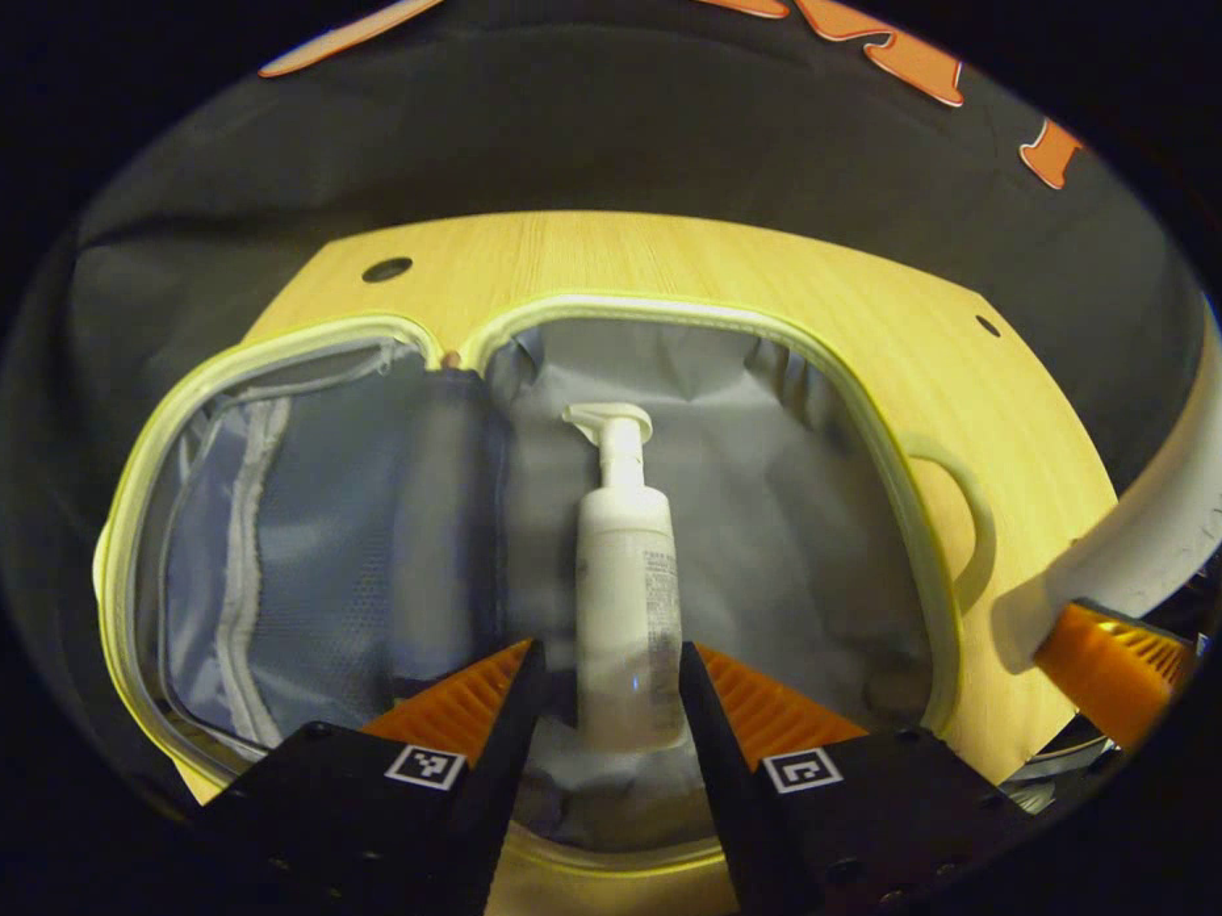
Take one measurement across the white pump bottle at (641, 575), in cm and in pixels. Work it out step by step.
Actual size ≈ 3.9 cm
Edges: (577, 579), (677, 574)
Size in pixels = √((677 - 577)² + (579 - 574)²) = 100 px
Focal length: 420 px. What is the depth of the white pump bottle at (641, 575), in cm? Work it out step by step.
Depth = focal length × actual size / size in pixels = 420 × 3.9 / 100 = 16.4 cm
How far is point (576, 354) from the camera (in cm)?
23.8
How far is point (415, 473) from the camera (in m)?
0.149
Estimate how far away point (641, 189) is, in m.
0.418
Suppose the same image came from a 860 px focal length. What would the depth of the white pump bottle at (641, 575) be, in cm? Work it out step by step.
Depth = focal length × actual size / size in pixels = 860 × 3.9 / 100 = 33.5 cm
